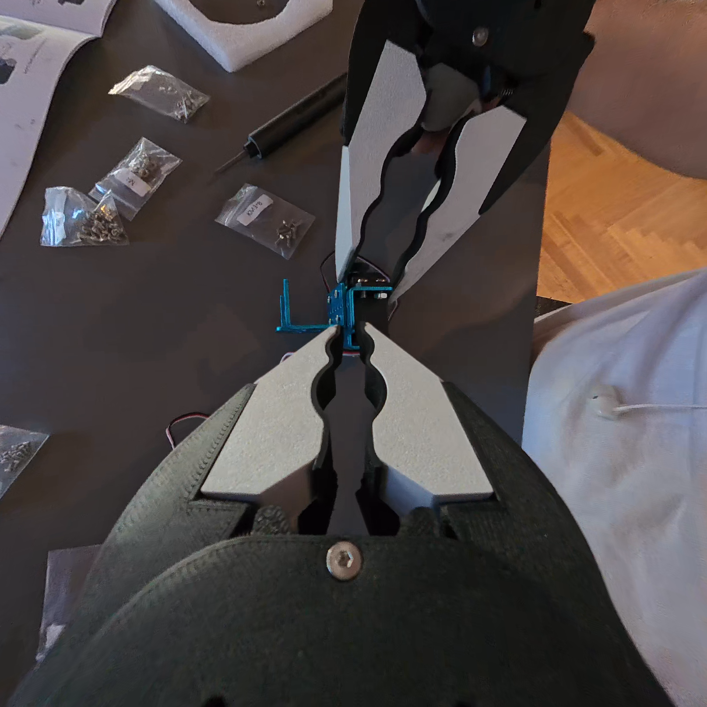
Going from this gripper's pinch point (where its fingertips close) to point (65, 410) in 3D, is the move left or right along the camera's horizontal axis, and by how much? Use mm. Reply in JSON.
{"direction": "left", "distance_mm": 185}

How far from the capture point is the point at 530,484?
0.066 m

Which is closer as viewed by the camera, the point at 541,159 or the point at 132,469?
the point at 132,469

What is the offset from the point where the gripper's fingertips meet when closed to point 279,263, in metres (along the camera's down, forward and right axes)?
(-0.052, 0.066, -0.054)

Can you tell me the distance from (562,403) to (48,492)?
31.2 centimetres

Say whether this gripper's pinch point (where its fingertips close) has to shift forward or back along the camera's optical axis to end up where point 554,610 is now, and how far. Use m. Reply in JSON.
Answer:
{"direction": "back", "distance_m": 0.108}

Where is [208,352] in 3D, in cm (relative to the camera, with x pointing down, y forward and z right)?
(-0.1, 20.3, -9.9)

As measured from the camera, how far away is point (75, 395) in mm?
193

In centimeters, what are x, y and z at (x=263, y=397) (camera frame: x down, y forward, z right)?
(1.3, 9.0, -2.8)

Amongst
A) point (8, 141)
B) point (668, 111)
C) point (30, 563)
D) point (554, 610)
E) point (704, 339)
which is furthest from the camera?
point (8, 141)

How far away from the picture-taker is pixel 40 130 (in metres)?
0.223

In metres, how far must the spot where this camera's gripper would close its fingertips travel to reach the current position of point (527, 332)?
0.143

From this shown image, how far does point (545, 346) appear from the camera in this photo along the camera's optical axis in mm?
205

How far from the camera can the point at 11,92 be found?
225 mm

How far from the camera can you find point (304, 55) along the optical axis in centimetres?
25.8

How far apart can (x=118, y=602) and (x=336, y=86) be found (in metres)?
0.315

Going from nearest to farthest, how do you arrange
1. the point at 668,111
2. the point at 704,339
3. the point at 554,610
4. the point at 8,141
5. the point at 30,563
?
the point at 554,610 < the point at 704,339 < the point at 30,563 < the point at 668,111 < the point at 8,141

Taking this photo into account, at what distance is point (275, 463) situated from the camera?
71mm

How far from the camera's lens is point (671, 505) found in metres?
0.122

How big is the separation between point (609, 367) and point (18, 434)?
34.8cm

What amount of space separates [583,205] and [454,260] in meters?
1.765

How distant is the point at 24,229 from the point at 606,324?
0.393 m

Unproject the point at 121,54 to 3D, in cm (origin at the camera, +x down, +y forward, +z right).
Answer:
(-25.0, 24.8, -19.4)

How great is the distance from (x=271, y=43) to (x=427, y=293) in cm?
25.4

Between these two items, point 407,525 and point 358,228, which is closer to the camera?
point 407,525

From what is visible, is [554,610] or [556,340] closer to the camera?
[554,610]

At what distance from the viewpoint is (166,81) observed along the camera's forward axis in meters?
0.229
